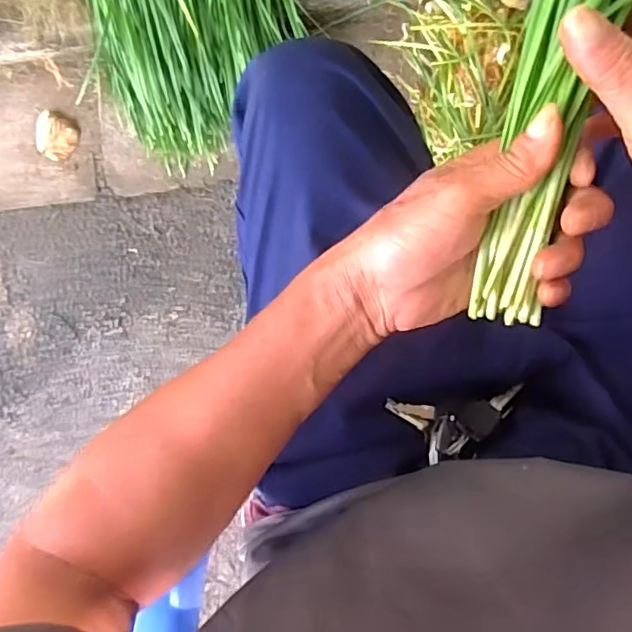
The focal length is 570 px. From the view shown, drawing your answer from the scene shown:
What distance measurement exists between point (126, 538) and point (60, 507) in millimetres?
37

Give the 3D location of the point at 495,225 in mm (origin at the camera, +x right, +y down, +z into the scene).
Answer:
(96, -49, 300)

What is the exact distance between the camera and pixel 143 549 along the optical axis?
0.979ft

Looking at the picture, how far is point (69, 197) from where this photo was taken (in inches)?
39.52

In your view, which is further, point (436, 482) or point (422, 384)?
point (422, 384)

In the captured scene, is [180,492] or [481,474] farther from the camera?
[481,474]

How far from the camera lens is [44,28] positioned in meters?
0.870

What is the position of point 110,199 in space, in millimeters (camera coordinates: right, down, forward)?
(-353, -204, 989)

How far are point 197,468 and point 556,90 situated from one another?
258 mm

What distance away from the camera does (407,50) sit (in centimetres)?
85.7

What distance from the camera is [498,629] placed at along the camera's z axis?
0.822 feet

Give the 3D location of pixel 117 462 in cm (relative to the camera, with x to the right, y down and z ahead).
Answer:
(-9.9, 7.2, 29.8)

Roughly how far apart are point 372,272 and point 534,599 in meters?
0.164

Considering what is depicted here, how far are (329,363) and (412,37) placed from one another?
0.719m

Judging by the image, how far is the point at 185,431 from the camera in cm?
29.8

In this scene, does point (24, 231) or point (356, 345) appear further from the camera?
point (24, 231)

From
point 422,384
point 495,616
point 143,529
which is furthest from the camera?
point 422,384

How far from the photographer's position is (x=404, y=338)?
396 mm

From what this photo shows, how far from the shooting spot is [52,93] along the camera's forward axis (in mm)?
974

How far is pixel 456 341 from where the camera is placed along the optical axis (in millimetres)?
403

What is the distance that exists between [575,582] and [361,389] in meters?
0.177

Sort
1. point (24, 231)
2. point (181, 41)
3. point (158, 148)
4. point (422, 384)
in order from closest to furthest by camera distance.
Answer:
point (422, 384) < point (181, 41) < point (158, 148) < point (24, 231)

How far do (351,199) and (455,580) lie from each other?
0.836 ft
